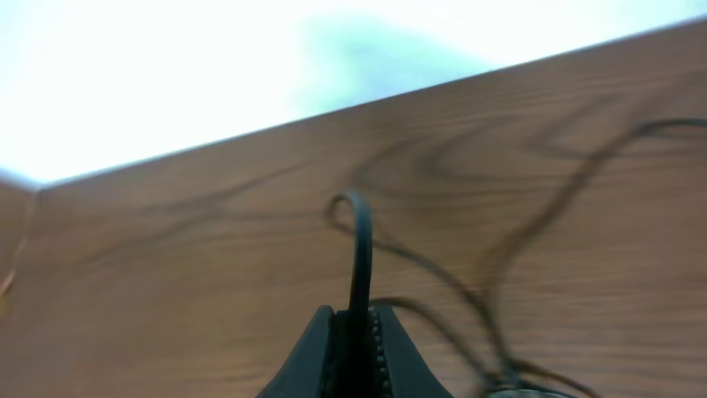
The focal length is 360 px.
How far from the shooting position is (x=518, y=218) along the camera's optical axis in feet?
1.145

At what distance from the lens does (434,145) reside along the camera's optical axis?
0.401 meters

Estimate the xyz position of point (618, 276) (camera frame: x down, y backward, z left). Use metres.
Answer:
(0.067, -0.309, -0.228)

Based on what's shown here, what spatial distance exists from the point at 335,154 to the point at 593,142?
0.898ft

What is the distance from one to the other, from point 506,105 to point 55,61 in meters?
0.463

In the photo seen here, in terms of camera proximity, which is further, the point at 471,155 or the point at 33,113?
the point at 33,113

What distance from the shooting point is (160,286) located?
436mm

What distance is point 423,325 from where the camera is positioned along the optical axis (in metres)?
0.339

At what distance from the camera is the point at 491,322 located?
324 millimetres

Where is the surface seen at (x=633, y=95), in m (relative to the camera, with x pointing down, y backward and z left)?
(-0.105, -0.359, -0.281)

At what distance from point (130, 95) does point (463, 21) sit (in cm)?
36.6

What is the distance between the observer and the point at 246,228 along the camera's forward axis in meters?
0.431

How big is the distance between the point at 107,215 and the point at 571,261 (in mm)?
577

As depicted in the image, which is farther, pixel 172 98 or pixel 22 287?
pixel 22 287

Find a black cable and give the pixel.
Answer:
(363, 243)

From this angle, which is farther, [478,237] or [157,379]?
[157,379]

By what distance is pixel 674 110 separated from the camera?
1.128 feet

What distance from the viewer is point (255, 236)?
0.424 meters
